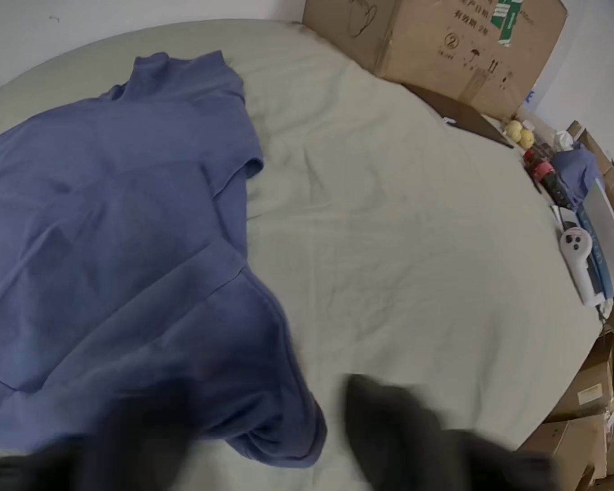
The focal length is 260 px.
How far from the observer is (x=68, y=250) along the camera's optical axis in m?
0.130

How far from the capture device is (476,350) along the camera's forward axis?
17.1 cm

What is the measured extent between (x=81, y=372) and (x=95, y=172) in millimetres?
170

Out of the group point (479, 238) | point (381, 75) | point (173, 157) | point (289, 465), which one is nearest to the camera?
point (289, 465)

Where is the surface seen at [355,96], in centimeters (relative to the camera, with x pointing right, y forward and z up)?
(8.1, 35.3, 22.8)

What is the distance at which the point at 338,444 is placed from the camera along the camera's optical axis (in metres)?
0.122

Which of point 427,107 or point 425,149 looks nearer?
point 425,149

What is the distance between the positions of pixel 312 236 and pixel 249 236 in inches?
1.83

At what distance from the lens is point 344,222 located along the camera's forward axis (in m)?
0.205

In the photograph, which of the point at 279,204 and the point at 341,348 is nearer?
the point at 341,348

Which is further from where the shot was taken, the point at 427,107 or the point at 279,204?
the point at 427,107

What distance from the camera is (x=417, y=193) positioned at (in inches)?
9.91

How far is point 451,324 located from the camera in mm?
178

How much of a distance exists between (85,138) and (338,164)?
271mm

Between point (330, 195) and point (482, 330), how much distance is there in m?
0.178

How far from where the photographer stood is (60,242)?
0.129 metres

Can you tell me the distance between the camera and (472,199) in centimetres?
28.1

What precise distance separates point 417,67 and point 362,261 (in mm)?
517

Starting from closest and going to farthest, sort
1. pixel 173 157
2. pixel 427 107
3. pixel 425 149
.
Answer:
pixel 173 157
pixel 425 149
pixel 427 107

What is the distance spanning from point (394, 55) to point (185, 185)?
50.4 centimetres

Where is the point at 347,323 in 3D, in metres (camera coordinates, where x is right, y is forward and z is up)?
(0.027, 0.161, -0.050)

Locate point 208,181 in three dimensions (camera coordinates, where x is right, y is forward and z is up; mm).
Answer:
(-77, 190, 52)

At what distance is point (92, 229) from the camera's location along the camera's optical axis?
14.3 cm
